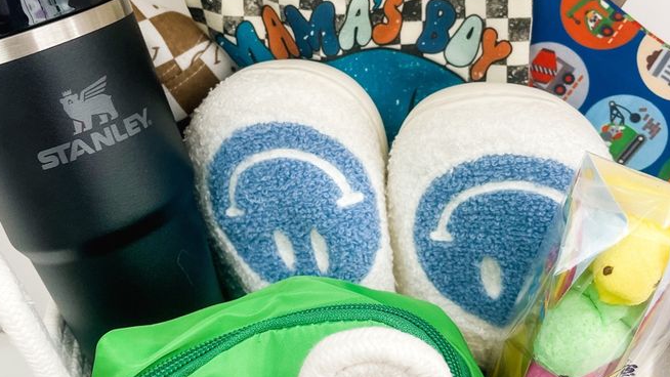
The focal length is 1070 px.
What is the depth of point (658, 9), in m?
0.662
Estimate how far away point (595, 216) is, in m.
0.463
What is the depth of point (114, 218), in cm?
51.0
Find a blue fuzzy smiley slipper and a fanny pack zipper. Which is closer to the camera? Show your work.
Blue fuzzy smiley slipper: pixel (480, 198), depth ≈ 54.3 cm
Fanny pack zipper: pixel (310, 316), depth ≈ 48.1 cm
Comparison: 48.1 < 54.3
Closer to the camera: fanny pack zipper
